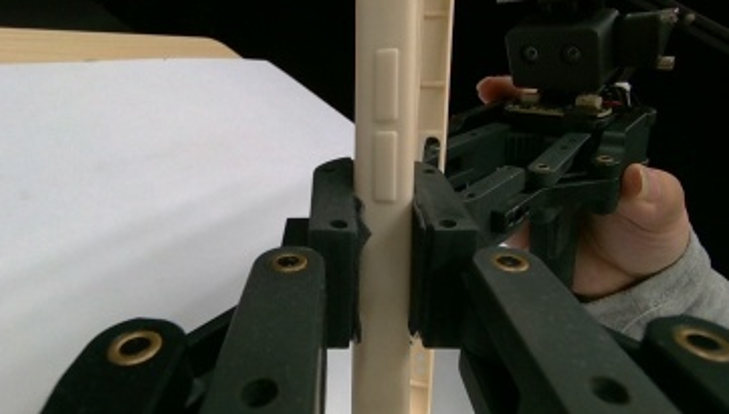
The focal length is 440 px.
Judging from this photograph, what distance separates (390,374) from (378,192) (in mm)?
40

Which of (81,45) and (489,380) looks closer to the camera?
(489,380)

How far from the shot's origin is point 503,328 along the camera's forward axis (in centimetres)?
6.6

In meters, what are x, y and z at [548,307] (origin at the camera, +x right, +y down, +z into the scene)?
(0.028, 0.015, 0.067)

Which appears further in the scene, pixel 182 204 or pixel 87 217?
pixel 182 204

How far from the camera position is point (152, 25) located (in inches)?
46.67

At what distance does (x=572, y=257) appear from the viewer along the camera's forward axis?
233 millimetres

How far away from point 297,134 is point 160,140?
170mm

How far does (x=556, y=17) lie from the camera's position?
0.189 meters

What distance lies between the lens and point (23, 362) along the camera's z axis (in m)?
0.189

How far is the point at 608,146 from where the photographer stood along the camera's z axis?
0.183m

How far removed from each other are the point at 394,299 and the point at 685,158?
3.334ft

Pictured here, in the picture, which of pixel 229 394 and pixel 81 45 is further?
pixel 81 45

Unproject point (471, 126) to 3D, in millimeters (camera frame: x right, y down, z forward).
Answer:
(51, -39, 212)

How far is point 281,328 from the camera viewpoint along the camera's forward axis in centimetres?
6.2

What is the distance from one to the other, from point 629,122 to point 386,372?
15.8 centimetres

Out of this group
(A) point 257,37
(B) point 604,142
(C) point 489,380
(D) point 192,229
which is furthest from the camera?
(A) point 257,37

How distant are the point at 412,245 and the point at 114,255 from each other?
0.228 metres

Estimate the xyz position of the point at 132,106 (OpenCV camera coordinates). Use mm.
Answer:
(-206, -89, 377)

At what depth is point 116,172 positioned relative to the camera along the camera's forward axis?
0.306 meters

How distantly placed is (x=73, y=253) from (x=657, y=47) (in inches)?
11.90

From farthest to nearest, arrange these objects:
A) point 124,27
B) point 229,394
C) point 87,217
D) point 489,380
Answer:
1. point 124,27
2. point 87,217
3. point 489,380
4. point 229,394

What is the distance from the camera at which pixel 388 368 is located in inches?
3.81
